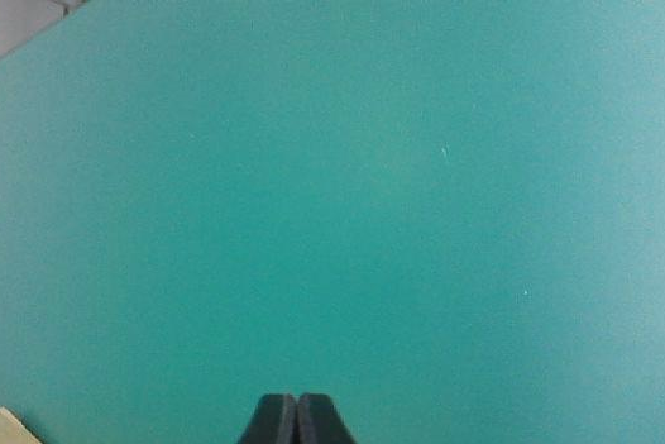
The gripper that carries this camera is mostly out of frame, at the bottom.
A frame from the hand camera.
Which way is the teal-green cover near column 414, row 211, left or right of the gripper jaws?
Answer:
Hmm, right.
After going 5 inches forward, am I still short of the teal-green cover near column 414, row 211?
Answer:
Yes.
